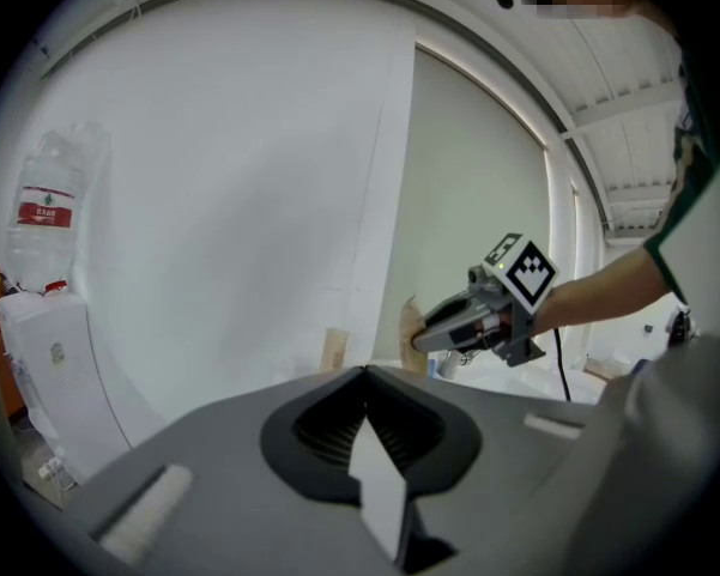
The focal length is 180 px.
**Question:** Find out if the cup at pixel column 333, row 349 is farther than 70 centimetres from the camera
Format: JSON
**Answer:** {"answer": false}

**Question:** The surface at column 300, row 370 is how far from the camera? In cm, please. Format: JSON
**Answer:** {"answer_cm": 43.1}

**Question:** Tell me the distance from the viewpoint to the surface at column 364, row 146. In cm, please. Format: JSON
**Answer:** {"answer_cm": 41.5}

**Question:** ok so the surface at column 437, row 335 and the surface at column 500, row 169, which one is further away from the camera in this shot
Format: JSON
**Answer:** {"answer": "surface at column 500, row 169"}

